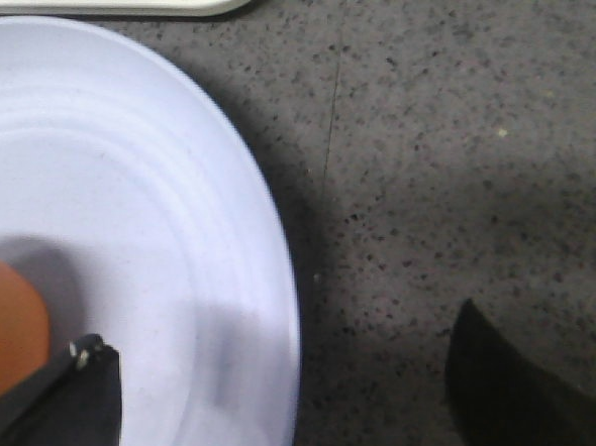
Follow the gripper's pointing line: does it get within 0.051 meters of the plate located at (x=101, y=176)? -> no
Find the distance between the plate located at (x=101, y=176) and the camera. -> Looking through the camera, the plate located at (x=101, y=176) is about 0.19 meters away.
